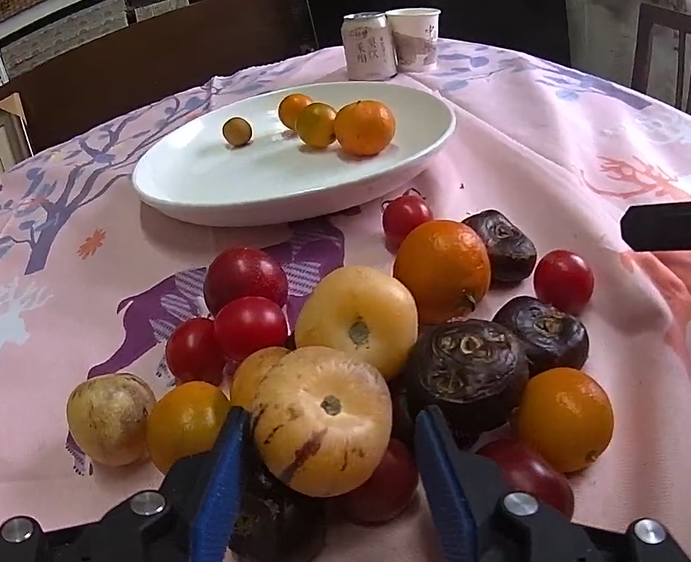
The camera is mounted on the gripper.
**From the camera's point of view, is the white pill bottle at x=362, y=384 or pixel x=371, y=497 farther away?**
I can't tell, because I don't see any white pill bottle.

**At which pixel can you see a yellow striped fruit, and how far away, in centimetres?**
x=323, y=420, 11 cm

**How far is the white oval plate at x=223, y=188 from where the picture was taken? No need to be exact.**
33 cm

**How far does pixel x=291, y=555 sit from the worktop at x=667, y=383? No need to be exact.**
15 cm

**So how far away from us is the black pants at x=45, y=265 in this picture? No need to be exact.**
I'd need a view that shows the black pants, and this one doesn't.

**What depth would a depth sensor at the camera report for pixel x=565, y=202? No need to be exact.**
25 cm

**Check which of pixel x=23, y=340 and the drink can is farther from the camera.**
the drink can

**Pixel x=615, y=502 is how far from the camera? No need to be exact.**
12 cm

